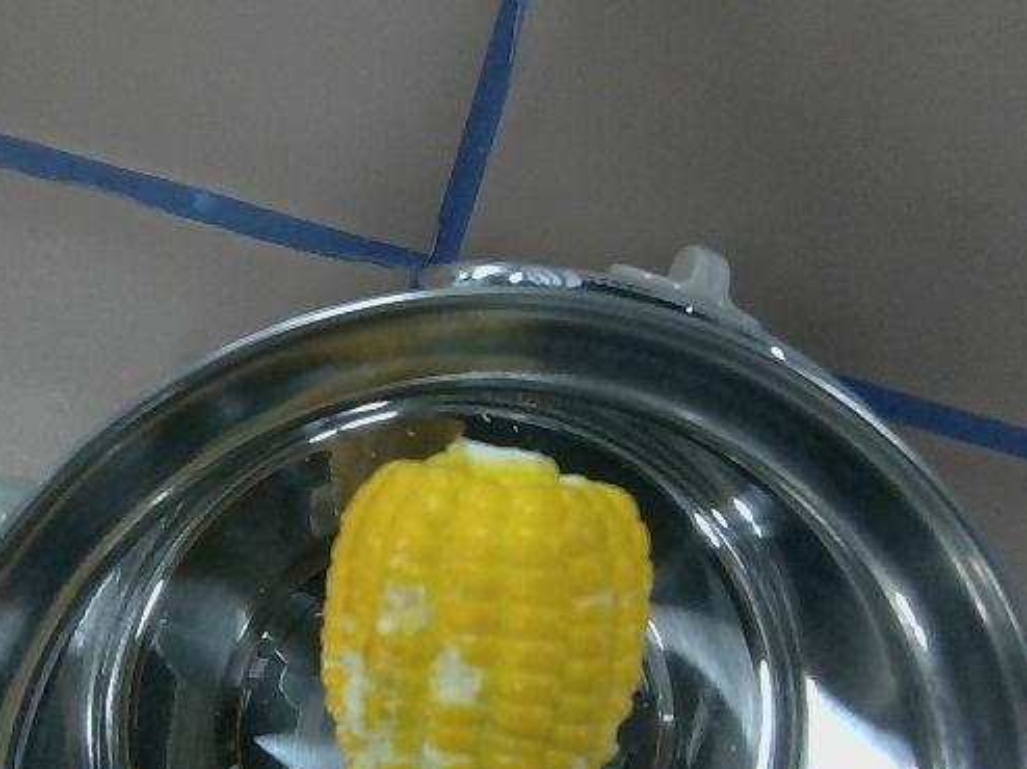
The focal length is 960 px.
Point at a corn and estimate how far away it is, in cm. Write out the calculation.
Position in the image: (493, 572)
Endpoints: (328, 702), (615, 740)
Size in the image = sqrt((615 - 328)^2 + (740 - 702)^2) = 290 px
Physical size: about 4.5 cm
Depth = focal length * physical size / size in the image = 960 * 4.5 / 290 = 14.9 cm
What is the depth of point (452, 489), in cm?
14.7
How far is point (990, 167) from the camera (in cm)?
30.6
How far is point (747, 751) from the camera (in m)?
0.269
